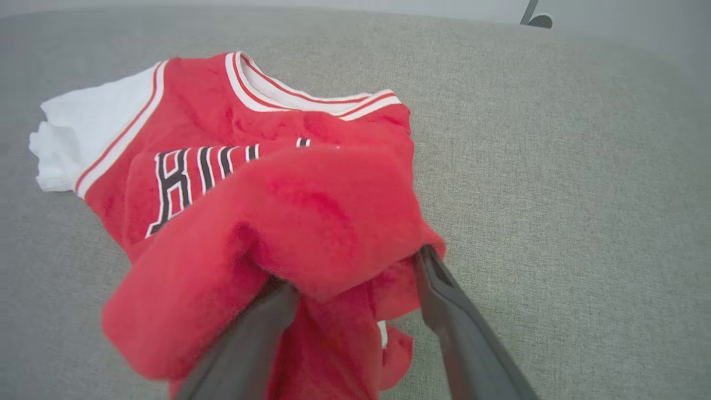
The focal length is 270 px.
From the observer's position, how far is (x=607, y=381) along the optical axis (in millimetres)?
154

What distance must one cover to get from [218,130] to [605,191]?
31.1 cm

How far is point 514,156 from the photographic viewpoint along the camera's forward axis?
0.216 metres

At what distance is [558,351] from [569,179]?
0.128 metres

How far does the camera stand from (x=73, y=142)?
22.2 centimetres

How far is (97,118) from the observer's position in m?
0.240

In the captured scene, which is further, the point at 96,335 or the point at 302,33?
the point at 302,33

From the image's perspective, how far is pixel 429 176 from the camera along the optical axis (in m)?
0.210

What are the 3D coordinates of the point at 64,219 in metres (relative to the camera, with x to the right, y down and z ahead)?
(-0.238, -0.002, 0.213)

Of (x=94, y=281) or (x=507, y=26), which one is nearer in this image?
(x=94, y=281)

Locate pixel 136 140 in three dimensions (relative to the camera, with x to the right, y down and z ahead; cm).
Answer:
(-18.1, -6.7, 22.2)

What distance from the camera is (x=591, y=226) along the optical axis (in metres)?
0.192

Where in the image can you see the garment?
(250, 166)

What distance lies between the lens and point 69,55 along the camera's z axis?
12.09 inches

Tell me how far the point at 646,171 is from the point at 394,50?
24.9cm

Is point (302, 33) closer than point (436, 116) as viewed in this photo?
No

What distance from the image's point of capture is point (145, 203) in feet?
0.611

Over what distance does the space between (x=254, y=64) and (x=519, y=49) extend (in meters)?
0.274
